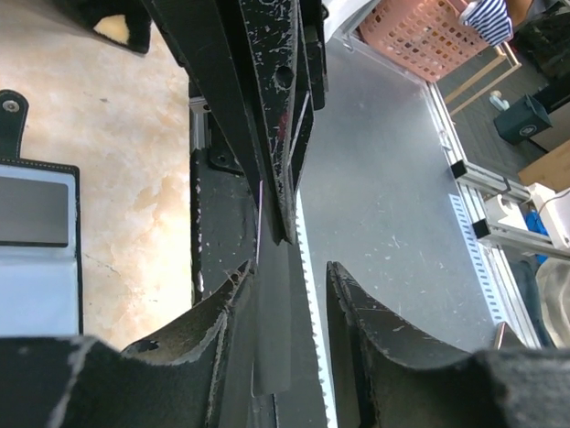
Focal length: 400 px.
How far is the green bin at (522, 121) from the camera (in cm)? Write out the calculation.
Real span ~ 34.0 cm
Edge pixels: (513, 105), (529, 137)
Apparent span = sqrt((529 - 513)**2 + (137 - 105)**2) = 36 px
Depth = focal length * real span / apparent span = 400 * 34.0 / 36 = 377.8 cm
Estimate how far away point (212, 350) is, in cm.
7.3
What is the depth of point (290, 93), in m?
0.169
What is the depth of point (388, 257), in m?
0.513
